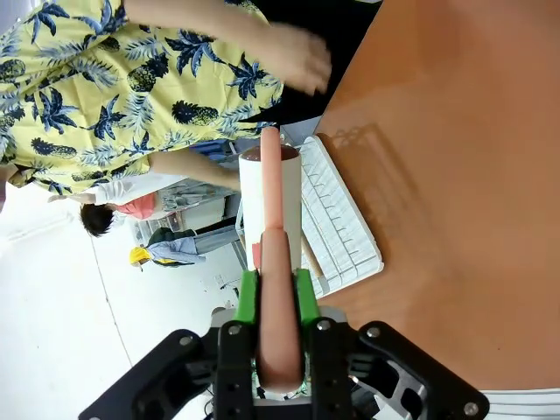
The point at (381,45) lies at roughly 0.41 m from the camera.
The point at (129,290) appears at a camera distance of 4.51 m.
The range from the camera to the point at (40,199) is 3.76 m.
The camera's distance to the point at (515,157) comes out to 0.28 m.
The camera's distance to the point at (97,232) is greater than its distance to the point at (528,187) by 1.72 m.
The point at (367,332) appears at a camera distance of 0.10 m.
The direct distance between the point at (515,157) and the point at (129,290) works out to 5.13 m.
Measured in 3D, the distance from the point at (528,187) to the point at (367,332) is 0.31 m.
